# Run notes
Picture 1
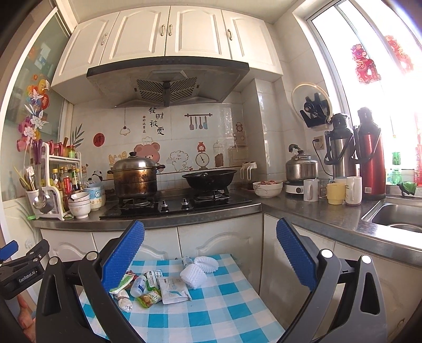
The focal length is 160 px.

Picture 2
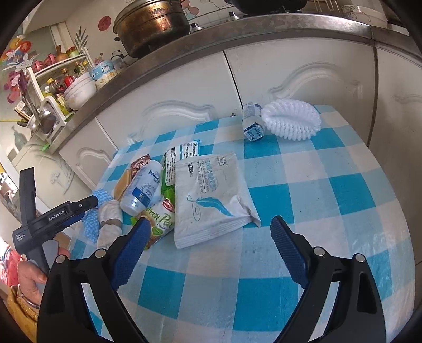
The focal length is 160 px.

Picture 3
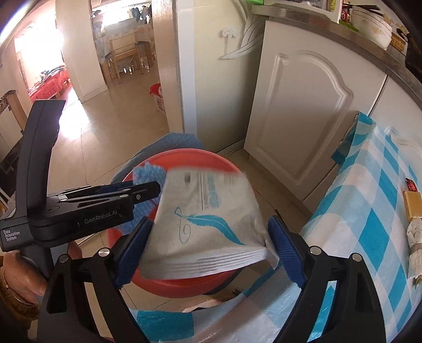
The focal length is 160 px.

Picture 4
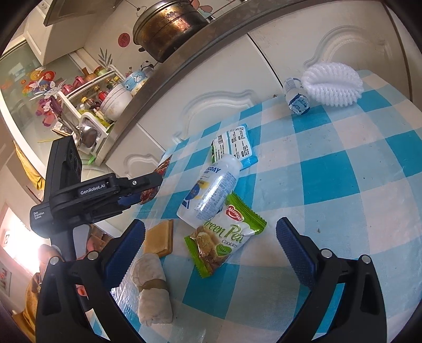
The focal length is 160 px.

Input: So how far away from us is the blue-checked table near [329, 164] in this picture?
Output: 135 mm
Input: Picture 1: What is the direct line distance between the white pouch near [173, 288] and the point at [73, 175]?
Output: 864 mm
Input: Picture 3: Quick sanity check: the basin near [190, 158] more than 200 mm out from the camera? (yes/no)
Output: yes
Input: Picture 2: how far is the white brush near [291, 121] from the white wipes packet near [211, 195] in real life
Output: 158 mm
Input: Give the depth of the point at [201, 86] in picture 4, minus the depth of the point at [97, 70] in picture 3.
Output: -1038 mm
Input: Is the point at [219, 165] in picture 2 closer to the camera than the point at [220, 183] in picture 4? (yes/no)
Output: no
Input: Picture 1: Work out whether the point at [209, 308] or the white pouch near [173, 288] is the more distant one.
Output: the white pouch near [173, 288]
